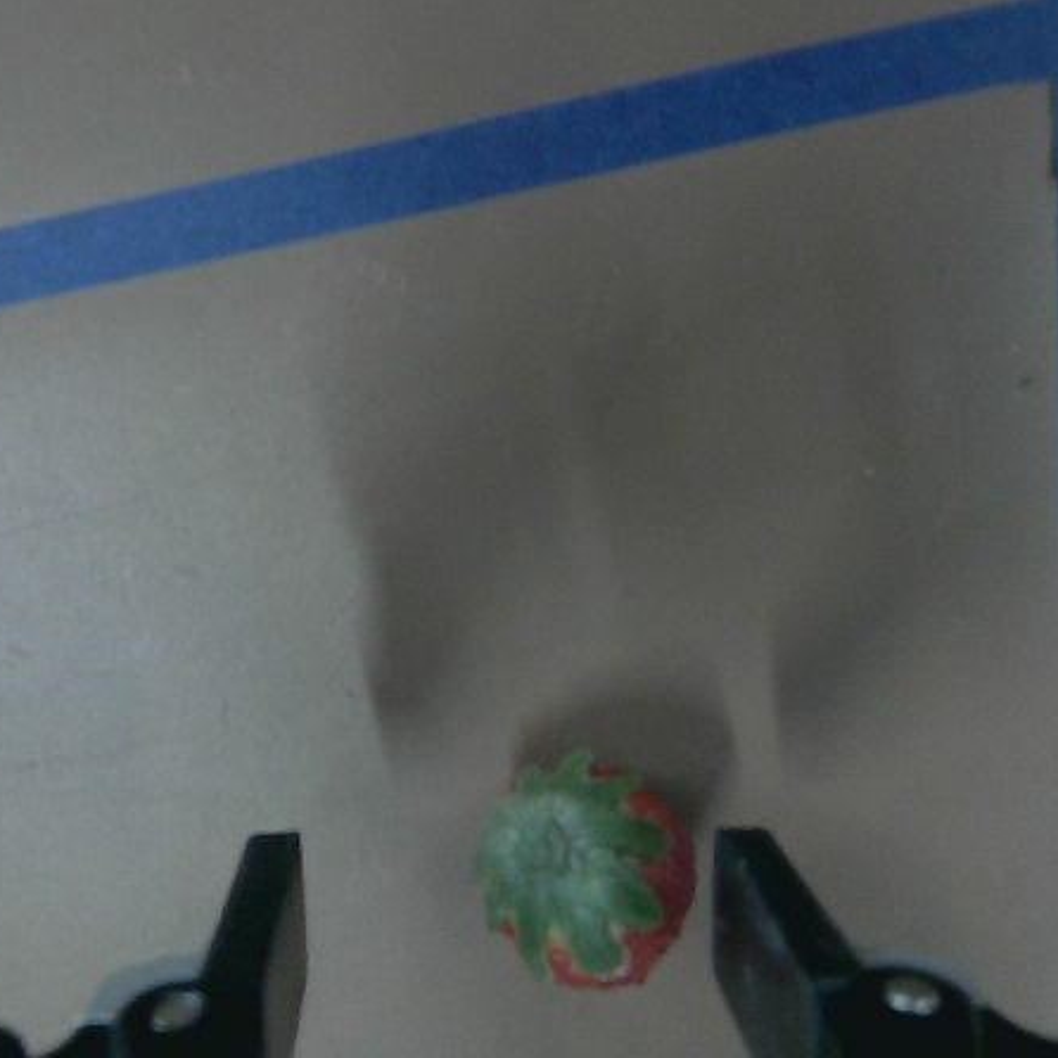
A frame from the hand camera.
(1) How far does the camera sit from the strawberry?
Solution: 0.155 m.
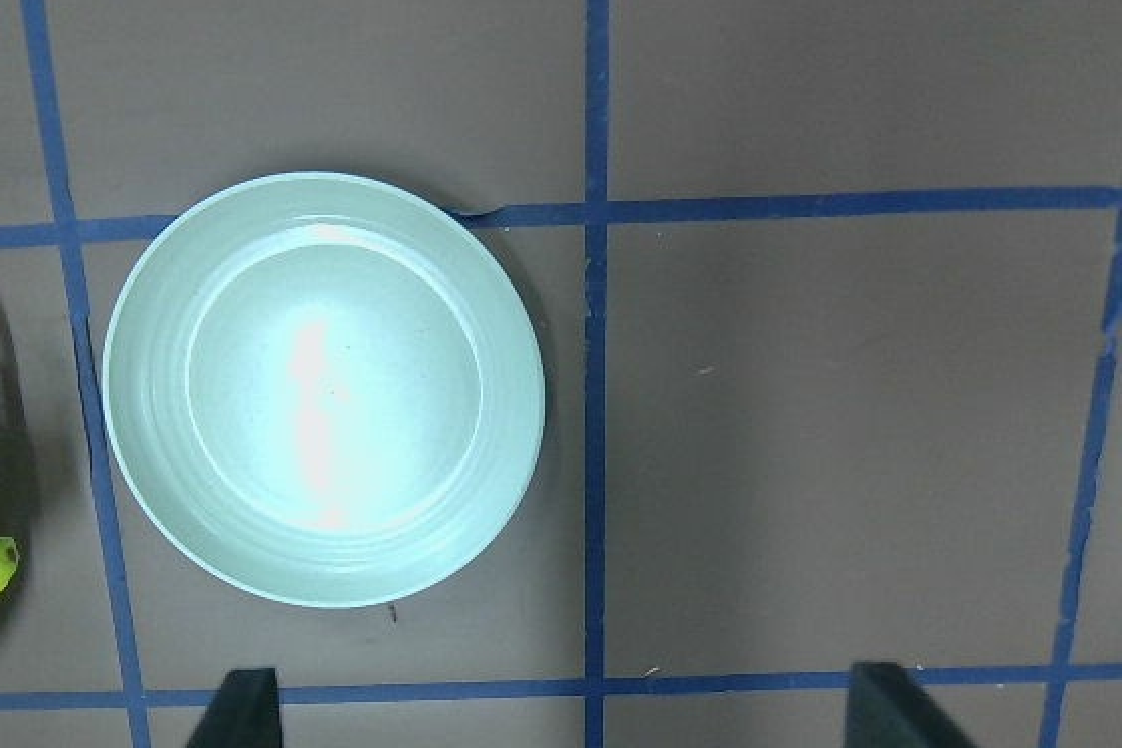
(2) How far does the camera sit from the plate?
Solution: 0.435 m.
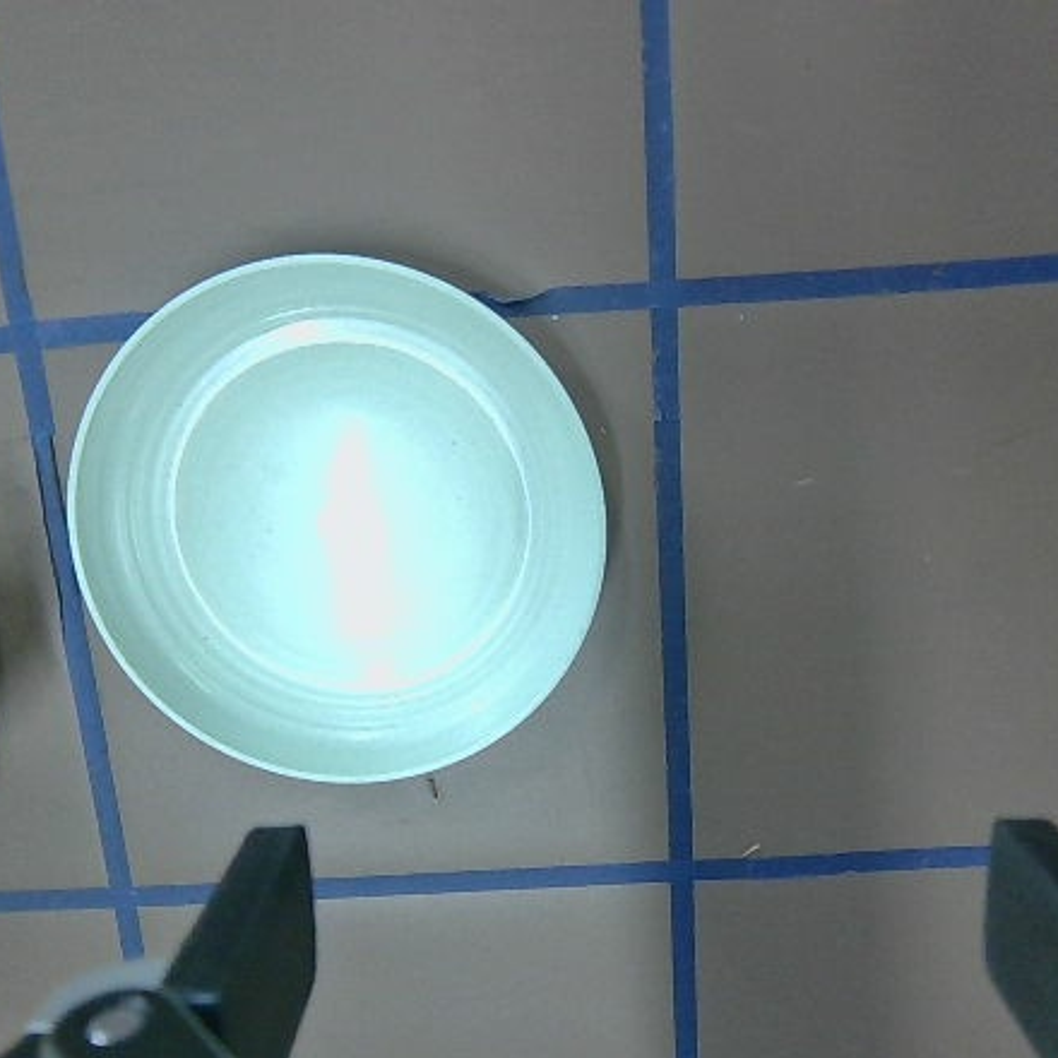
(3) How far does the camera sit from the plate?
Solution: 0.428 m.
